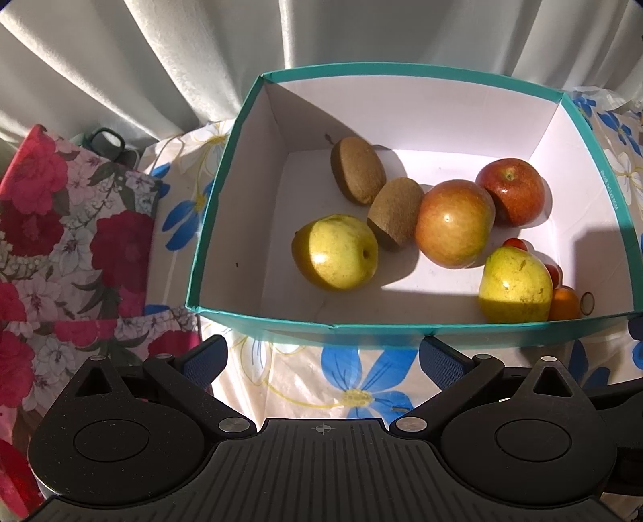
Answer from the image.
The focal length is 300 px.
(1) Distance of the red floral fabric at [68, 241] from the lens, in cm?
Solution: 21.7 cm
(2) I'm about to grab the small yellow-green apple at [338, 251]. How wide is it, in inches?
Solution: 2.4 in
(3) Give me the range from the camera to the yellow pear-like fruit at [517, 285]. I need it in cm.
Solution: 17.8 cm
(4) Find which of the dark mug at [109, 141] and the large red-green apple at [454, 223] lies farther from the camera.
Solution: the dark mug
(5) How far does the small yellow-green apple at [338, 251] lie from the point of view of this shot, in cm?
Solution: 20.4 cm
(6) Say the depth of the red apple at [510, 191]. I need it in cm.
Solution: 21.0 cm
